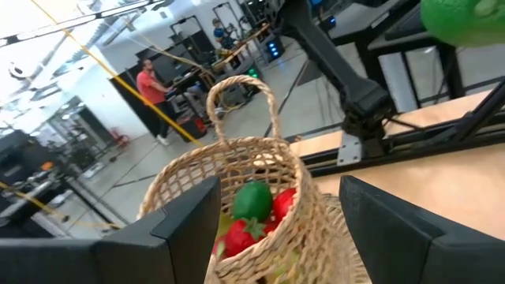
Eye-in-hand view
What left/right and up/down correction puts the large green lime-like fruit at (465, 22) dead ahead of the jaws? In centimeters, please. right: 7.9 cm, up: 6.7 cm
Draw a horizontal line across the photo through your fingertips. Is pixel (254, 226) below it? yes
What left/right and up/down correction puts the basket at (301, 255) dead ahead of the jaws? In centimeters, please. right: 3.9 cm, down: 14.9 cm
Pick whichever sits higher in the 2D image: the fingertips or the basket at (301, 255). the fingertips
